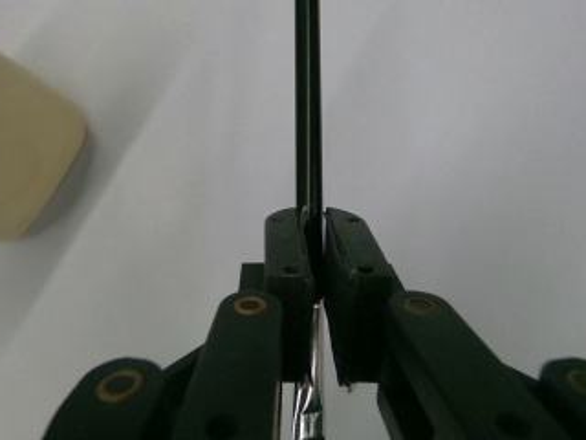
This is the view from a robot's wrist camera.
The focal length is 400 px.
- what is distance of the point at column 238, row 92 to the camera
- 199 mm
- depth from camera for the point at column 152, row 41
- 207 mm
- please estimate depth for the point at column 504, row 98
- 185 mm
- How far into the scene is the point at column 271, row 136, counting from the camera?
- 194 mm
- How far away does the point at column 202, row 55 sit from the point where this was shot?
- 203 mm
